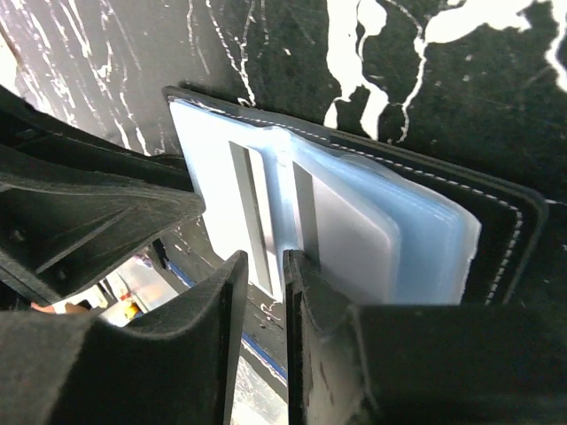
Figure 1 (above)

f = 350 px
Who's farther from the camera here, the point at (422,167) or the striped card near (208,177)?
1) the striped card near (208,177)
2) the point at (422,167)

1

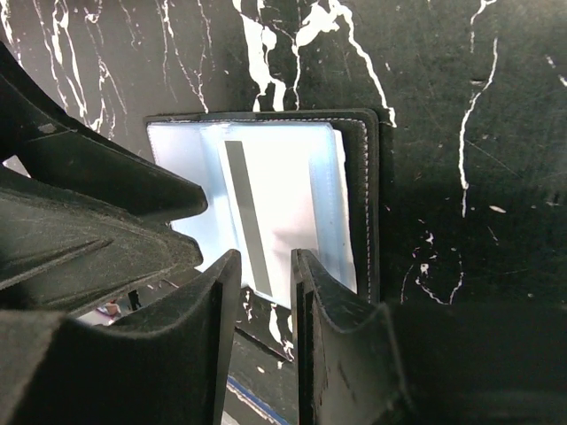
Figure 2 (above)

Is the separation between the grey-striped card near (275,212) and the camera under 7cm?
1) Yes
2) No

2

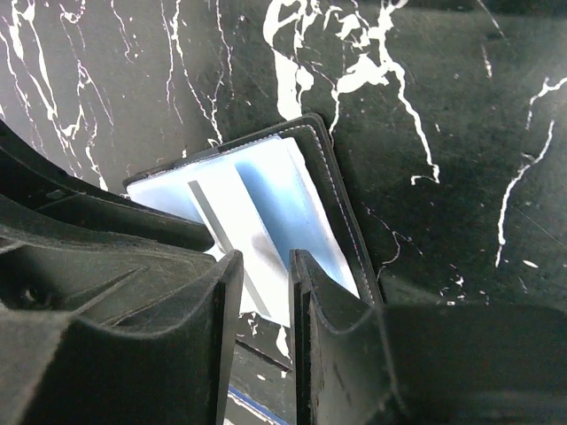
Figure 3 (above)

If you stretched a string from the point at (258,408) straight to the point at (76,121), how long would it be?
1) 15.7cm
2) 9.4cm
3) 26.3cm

3

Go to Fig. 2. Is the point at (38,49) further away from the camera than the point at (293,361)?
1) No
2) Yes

2

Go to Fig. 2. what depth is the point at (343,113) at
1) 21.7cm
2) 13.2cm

2

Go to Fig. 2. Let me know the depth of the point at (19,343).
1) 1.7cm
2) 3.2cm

2

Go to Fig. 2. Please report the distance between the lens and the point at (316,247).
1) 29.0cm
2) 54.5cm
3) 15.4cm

3

